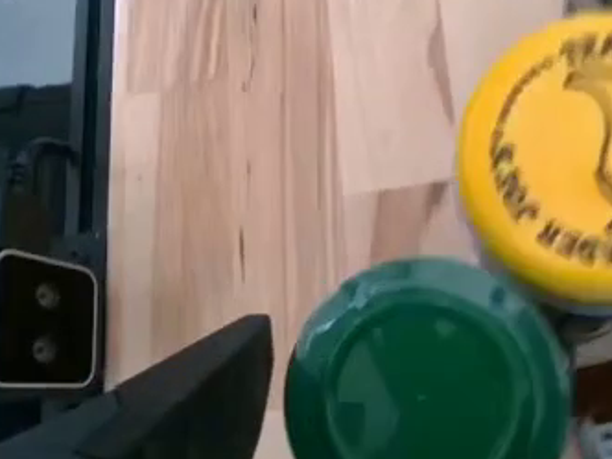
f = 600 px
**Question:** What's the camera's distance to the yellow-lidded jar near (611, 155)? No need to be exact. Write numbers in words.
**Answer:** Nine centimetres

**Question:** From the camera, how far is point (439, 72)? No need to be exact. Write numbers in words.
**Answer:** Twenty-two centimetres

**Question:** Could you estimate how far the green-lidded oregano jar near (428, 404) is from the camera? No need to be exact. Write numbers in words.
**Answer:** Nine centimetres

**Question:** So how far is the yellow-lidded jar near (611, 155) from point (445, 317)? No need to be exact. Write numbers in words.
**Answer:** Four centimetres

